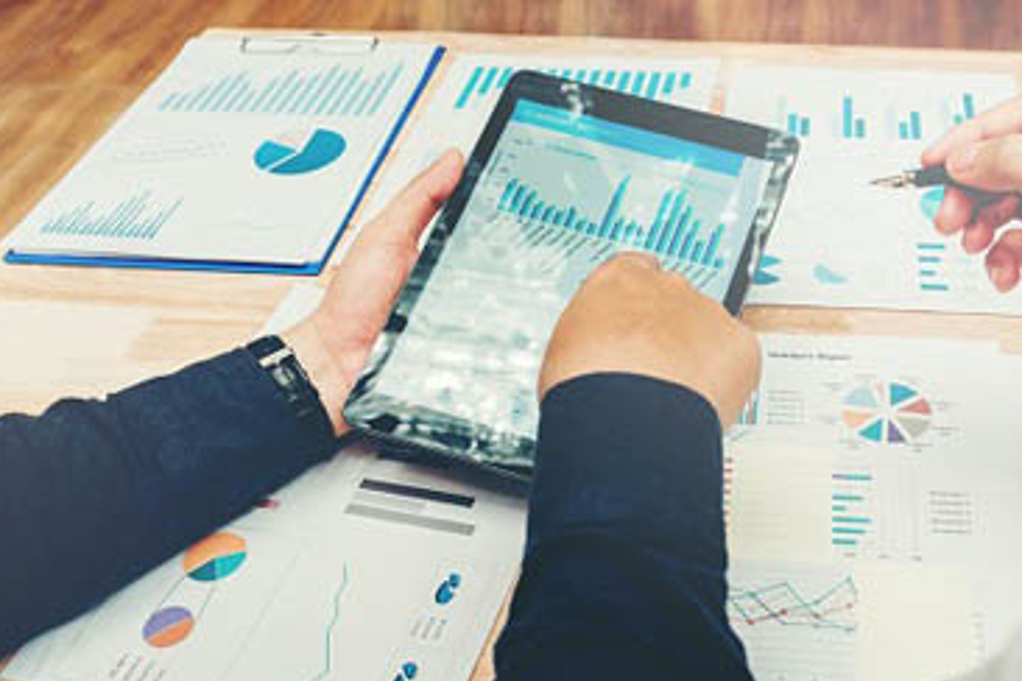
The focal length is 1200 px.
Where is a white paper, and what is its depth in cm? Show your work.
Location: (311, 618)
Edges: (4, 674), (517, 562)
Size in the image = √((517 − 4)² + (674 − 562)²) = 525 px
True size ≈ 20.6 cm
Distance from the camera = focal length × true size / size in the image = 1200 × 20.6 / 525 = 47.1 cm
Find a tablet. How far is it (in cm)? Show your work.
Location: (548, 247)
Edges: (358, 425), (721, 118)
Size in the image = √((721 − 358)² + (425 − 118)²) = 475 px
True size ≈ 21.0 cm
Distance from the camera = focal length × true size / size in the image = 1200 × 21.0 / 475 = 53.1 cm
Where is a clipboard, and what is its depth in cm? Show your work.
Location: (261, 46)
Edges: (15, 263), (439, 46)
Size in the image = √((439 − 15)² + (263 − 46)²) = 476 px
True size ≈ 28.7 cm
Distance from the camera = focal length × true size / size in the image = 1200 × 28.7 / 476 = 72.4 cm
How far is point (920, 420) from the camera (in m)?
0.516
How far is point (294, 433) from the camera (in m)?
0.513
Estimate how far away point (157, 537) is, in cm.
48.7
